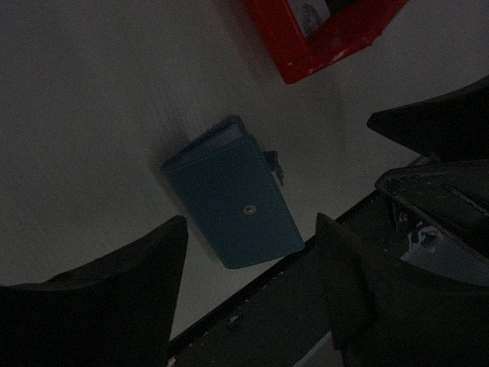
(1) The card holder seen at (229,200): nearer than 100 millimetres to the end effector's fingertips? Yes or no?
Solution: Yes.
